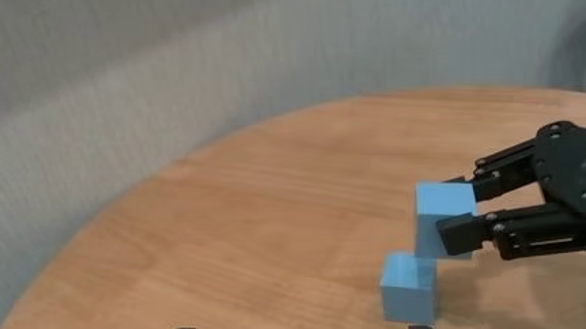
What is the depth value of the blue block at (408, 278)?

12 inches

